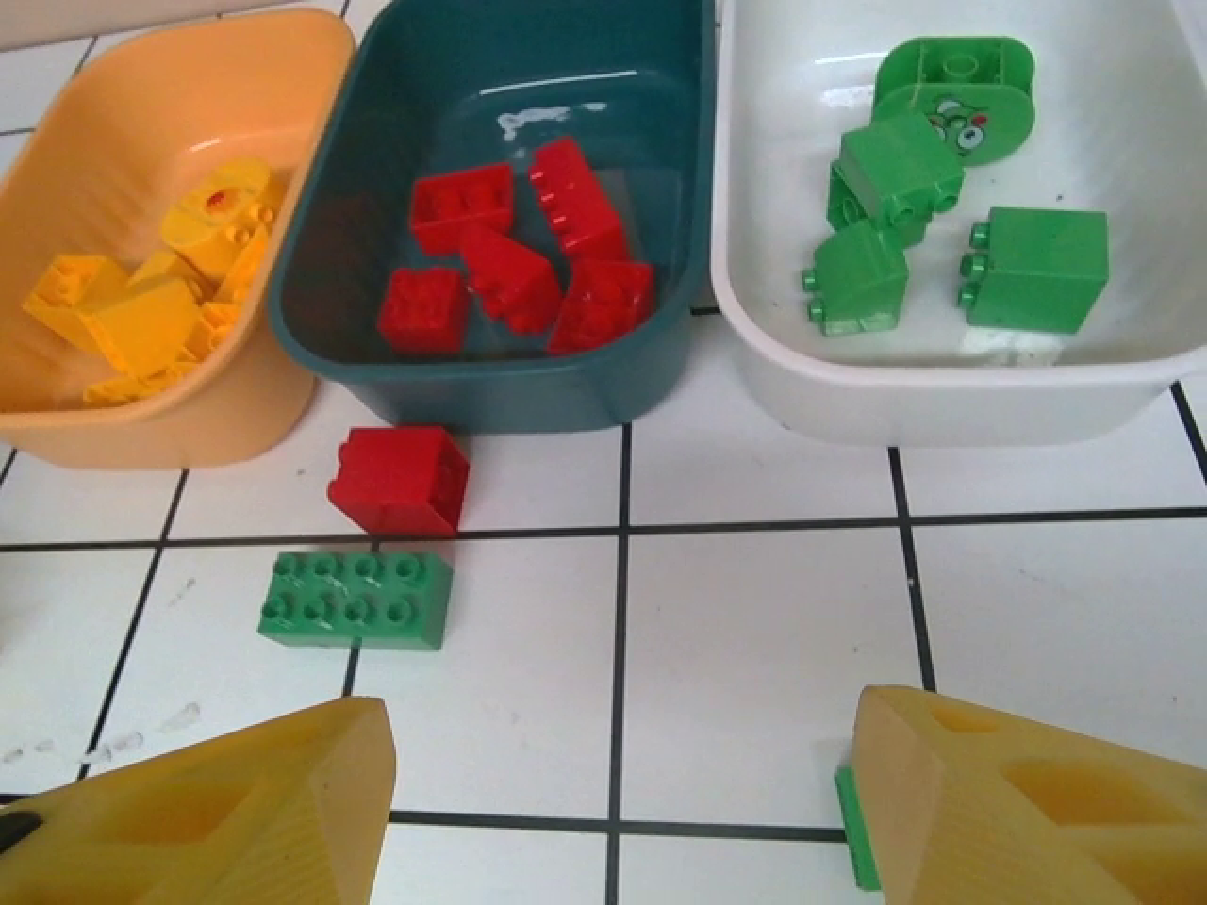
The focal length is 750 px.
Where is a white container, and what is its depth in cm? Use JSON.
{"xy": [793, 378], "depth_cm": 23.2}
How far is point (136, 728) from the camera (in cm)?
27.7
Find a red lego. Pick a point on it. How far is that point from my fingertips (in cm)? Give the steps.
Where the fingertips would meet: pixel (619, 735), depth: about 9.3 cm
Red lego: pixel (400, 479), depth: about 27.0 cm
Forward = object depth - fingertip depth = 27.0 - 9.3 = 17.7 cm
Right of the fingertips: about -7.5 cm
Down from the fingertips: about -2.7 cm
Distance = sqrt(forward^2 + right^2 + down^2) = sqrt(17.7^2 + (-7.5)^2 + (-2.7)^2) = 19.4 cm
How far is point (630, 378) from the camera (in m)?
0.259
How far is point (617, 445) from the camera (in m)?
0.296
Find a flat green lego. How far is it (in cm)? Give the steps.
Pixel: (357, 598)
Opposite edges: (266, 594), (447, 602)
Span in pixels = sqrt((447 - 266)^2 + (602 - 594)^2) = 181 px
True span: about 6.6 cm
Distance from the camera = focal length * true span / span in pixels = 750 * 6.6 / 181 = 27.3 cm
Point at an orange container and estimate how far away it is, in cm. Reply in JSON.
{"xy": [170, 114], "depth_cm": 41.4}
